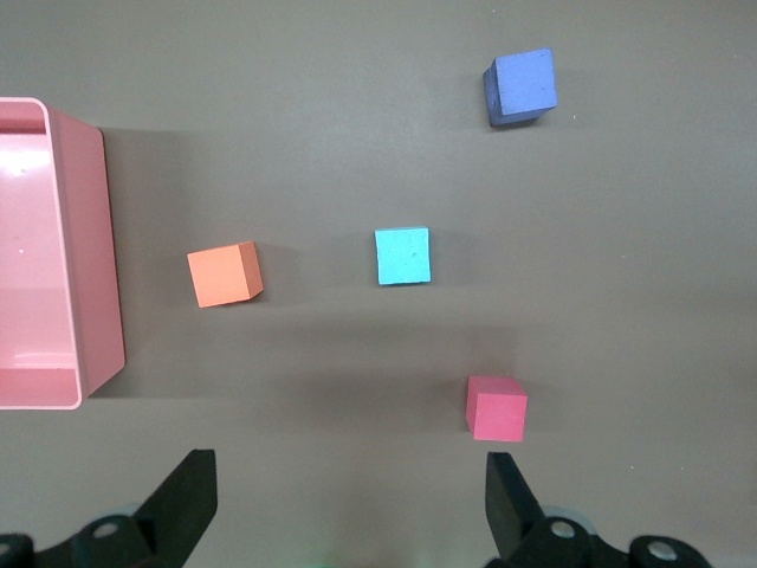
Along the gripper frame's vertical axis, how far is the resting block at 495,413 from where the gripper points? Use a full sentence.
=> For the arm to point straight at the resting block at 495,413, its up/down shift in the end effector's frame is 0.115m down.
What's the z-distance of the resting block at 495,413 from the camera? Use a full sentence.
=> From the viewpoint of this photo, the resting block at 495,413 is 0.533m away.
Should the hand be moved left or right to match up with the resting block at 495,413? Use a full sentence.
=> In this image, the resting block at 495,413 sits on the gripper's right.
